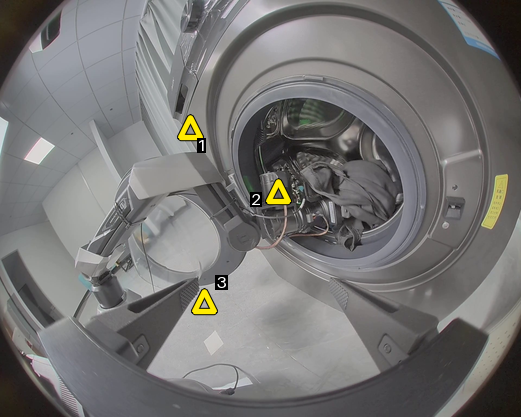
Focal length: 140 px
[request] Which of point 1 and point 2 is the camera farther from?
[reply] point 1
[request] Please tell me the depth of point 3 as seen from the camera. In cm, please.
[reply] 68.7 cm
